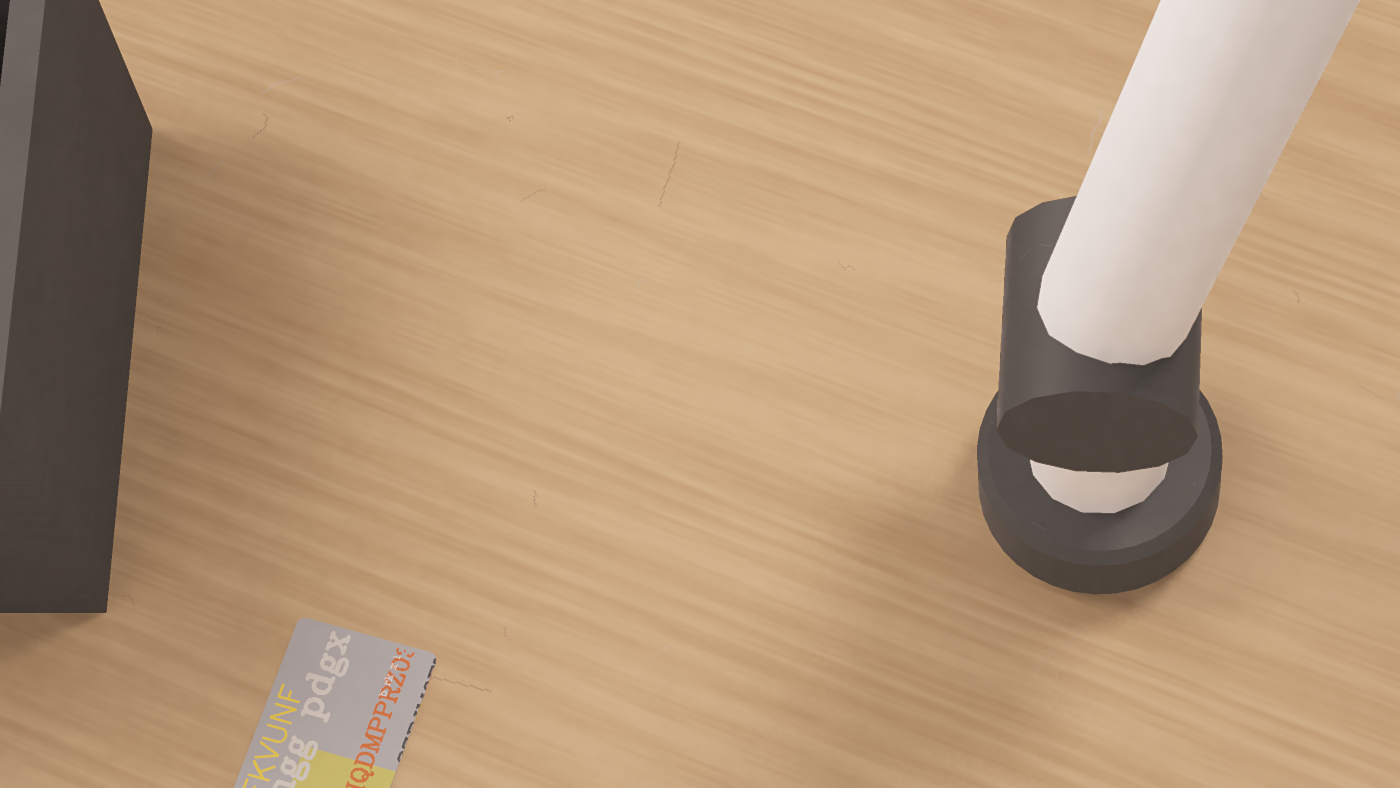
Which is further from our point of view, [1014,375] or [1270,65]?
[1014,375]

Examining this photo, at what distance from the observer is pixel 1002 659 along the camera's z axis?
1.505 meters

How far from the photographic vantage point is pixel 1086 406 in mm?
1381

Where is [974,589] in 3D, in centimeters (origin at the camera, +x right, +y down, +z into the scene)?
(9.9, 7.0, 151.7)

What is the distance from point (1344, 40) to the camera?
5.244ft

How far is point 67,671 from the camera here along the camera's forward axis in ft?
5.028

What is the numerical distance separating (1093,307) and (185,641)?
0.382 metres

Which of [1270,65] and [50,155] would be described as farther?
[50,155]

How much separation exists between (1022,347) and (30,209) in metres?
0.339

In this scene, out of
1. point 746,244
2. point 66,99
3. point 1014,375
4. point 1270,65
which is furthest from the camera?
point 746,244

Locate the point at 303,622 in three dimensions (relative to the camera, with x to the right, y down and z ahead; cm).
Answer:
(-14.4, 8.3, 153.2)

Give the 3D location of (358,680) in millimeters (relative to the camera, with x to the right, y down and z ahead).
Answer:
(-123, 103, 1521)

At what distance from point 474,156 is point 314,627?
199mm

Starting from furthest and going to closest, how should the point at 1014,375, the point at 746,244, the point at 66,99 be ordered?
1. the point at 746,244
2. the point at 66,99
3. the point at 1014,375

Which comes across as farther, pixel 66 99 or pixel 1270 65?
pixel 66 99

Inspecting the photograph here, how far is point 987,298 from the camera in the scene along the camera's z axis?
5.135 feet

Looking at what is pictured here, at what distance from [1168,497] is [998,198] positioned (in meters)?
0.154

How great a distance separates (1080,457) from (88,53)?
15.31 inches

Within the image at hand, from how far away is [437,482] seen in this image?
1552 mm

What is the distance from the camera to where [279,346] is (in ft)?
5.185

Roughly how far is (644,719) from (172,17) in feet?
1.147

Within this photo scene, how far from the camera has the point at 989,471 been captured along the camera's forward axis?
149.9cm

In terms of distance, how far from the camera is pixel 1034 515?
1.490m
